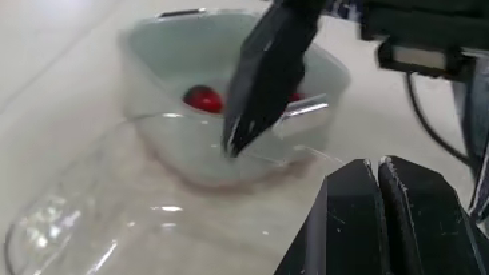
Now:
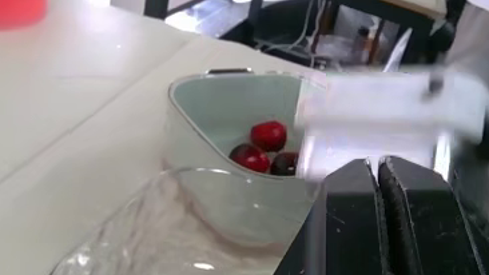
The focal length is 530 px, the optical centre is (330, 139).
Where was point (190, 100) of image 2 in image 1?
[144, 46]
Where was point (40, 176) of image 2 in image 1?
[0, 135]
